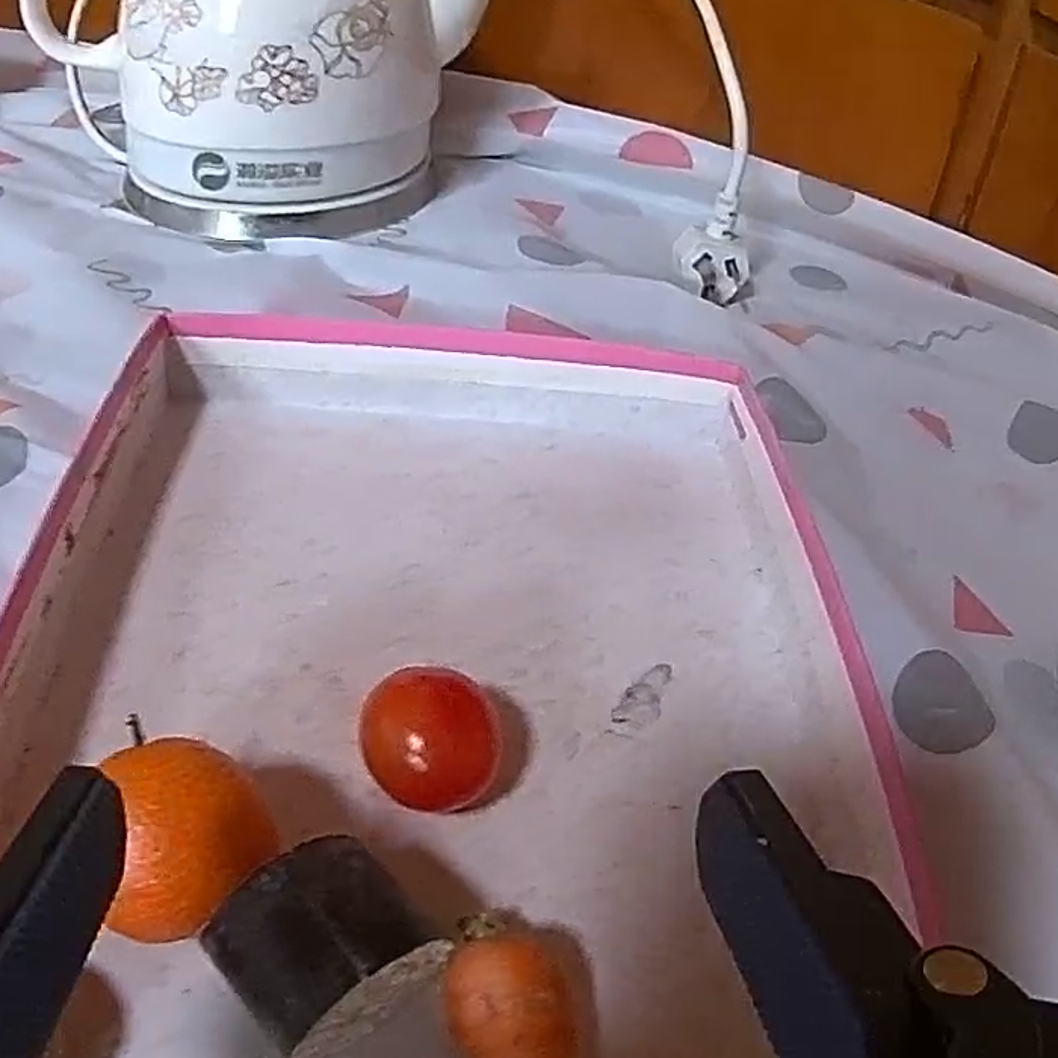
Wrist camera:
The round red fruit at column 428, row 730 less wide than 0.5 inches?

nope

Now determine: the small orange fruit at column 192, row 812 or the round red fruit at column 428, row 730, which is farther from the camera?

the round red fruit

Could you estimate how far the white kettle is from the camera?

13.1 inches

